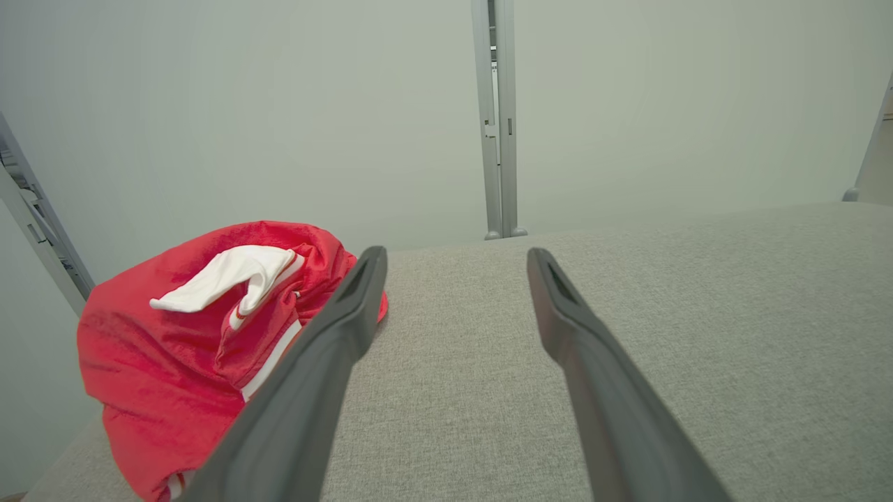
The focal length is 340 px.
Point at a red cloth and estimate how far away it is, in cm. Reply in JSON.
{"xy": [169, 364], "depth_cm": 24.5}
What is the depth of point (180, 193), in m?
0.741
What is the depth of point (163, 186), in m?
0.732
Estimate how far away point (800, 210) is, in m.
0.482
